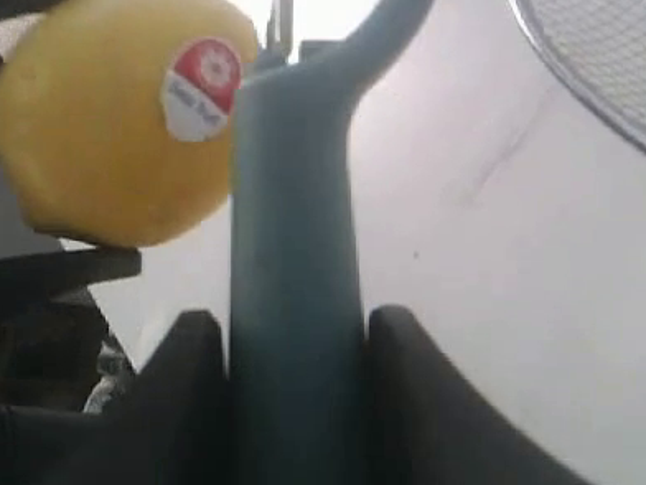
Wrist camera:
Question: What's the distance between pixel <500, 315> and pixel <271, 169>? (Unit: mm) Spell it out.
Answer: Two hundred seventy-three millimetres

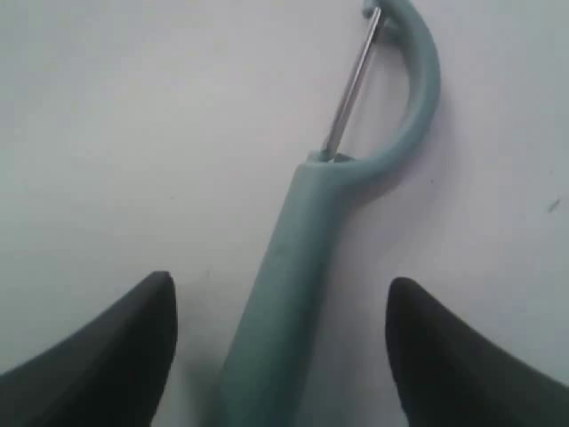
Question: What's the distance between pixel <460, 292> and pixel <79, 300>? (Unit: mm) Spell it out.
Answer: One hundred eighteen millimetres

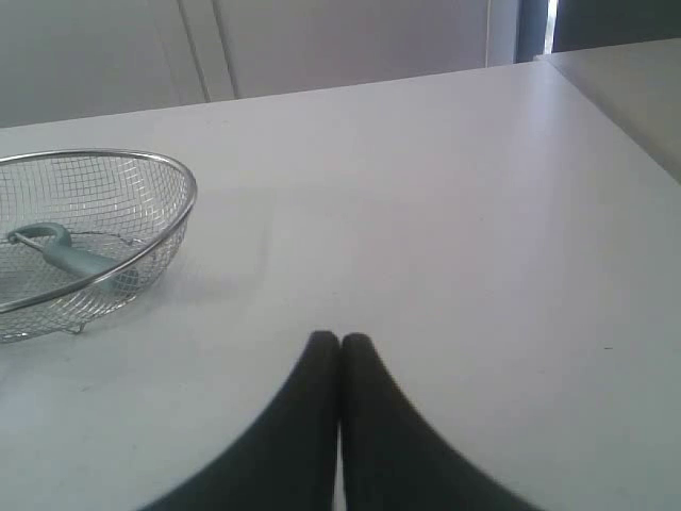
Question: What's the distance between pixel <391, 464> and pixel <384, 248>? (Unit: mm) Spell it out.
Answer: Three hundred forty-eight millimetres

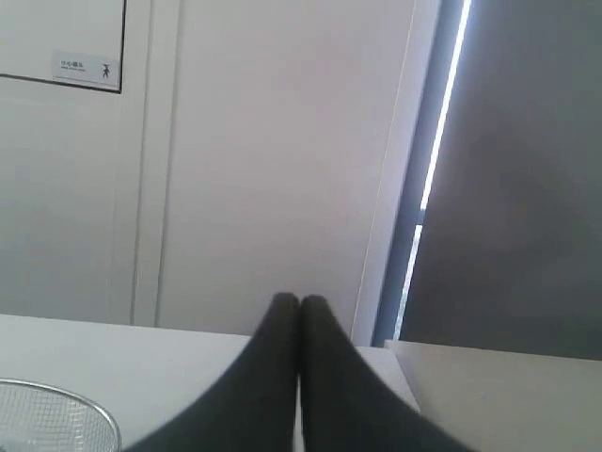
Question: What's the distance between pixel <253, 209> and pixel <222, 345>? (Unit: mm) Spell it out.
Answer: Four hundred sixty-nine millimetres

